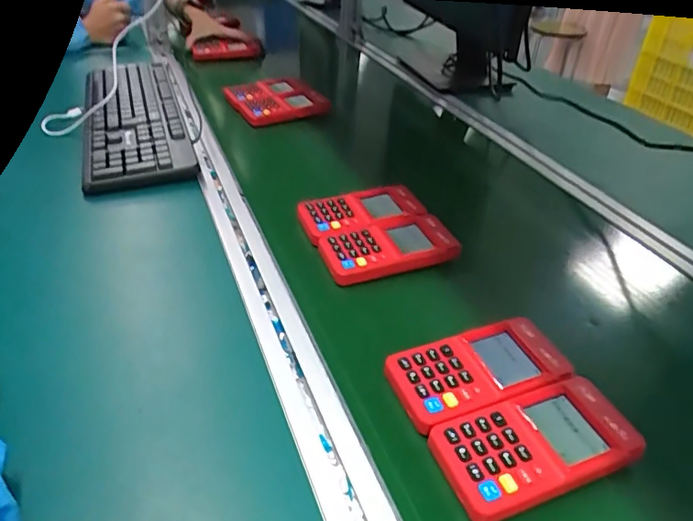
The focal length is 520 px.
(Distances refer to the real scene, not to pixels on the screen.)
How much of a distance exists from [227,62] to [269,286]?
856mm

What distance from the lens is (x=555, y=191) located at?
71.5 centimetres

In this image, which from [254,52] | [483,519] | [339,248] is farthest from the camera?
[254,52]

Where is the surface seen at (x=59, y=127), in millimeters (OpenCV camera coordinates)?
(-440, -204, 799)

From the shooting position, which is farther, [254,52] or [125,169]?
[254,52]

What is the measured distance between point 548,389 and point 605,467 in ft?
0.217

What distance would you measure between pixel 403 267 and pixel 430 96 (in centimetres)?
61.8

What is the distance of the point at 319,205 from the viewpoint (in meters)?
0.608

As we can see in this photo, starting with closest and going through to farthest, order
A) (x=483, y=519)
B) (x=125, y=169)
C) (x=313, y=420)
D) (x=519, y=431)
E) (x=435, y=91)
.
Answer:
(x=483, y=519)
(x=519, y=431)
(x=313, y=420)
(x=125, y=169)
(x=435, y=91)

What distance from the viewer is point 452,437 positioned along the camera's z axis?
36.1 centimetres

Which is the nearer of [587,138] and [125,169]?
[125,169]

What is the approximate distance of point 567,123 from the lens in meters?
0.790

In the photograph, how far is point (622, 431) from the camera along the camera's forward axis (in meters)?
0.360

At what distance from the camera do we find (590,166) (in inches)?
33.00

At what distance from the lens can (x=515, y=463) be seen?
344 millimetres

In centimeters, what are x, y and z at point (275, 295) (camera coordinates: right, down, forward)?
(-6.9, 3.4, 50.7)

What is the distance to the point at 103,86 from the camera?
3.006ft

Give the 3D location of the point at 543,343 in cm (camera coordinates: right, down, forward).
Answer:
(16.2, 6.8, 43.1)

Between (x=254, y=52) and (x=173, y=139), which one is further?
(x=254, y=52)

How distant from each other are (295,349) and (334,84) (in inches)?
62.18

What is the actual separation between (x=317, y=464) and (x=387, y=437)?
57 millimetres

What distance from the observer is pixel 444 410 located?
14.94 inches

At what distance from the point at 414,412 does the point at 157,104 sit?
67.3 centimetres
